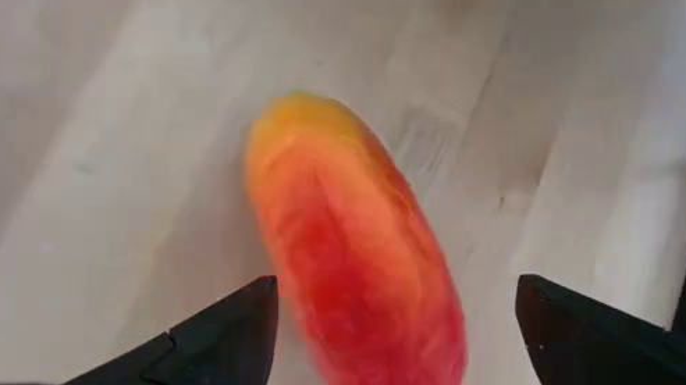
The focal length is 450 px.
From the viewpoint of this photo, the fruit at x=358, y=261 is 5in away.
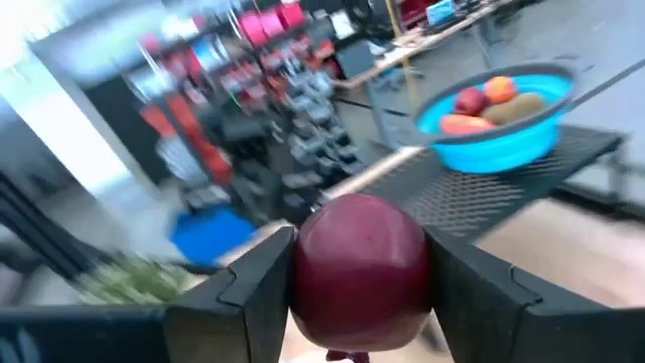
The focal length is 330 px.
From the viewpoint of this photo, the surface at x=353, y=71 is 85in away.
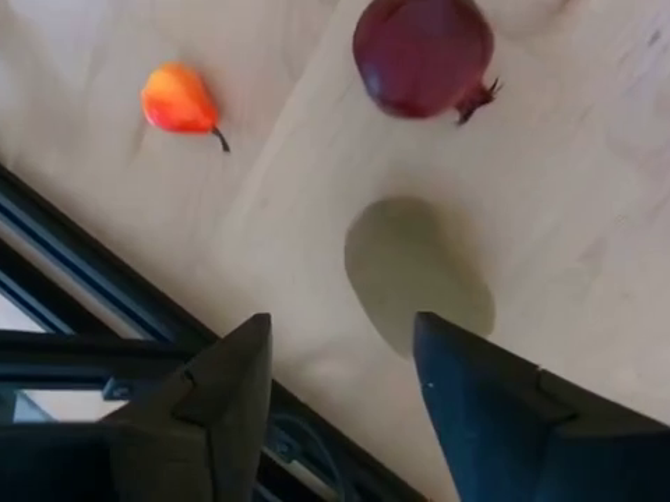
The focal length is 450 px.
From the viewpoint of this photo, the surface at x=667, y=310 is 8in away.
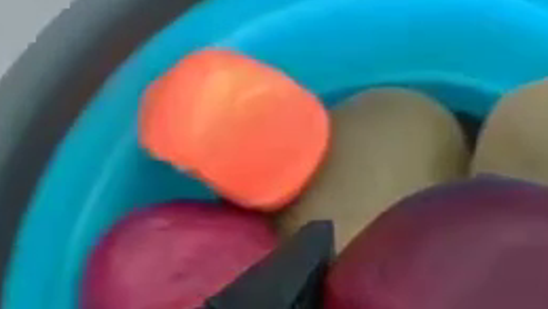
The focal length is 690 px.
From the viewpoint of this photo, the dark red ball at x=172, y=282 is 6in away.
